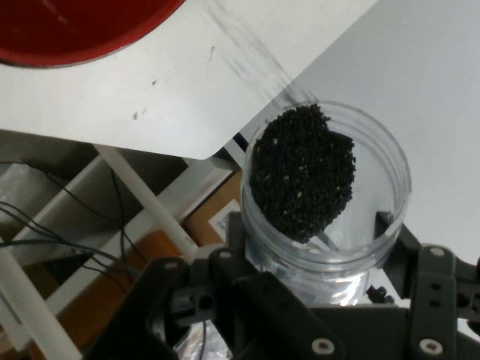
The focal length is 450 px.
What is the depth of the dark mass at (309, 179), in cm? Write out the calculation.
Actual span ≈ 4.7 cm
Edge pixels: (263, 133), (340, 211)
Span in the image = sqrt((340 - 263)^2 + (211 - 133)^2) = 110 px
Distance = focal length * actual span / span in the image = 450 * 4.7 / 110 = 19.2 cm
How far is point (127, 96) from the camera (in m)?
0.427
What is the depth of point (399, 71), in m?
0.896
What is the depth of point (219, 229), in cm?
127.5
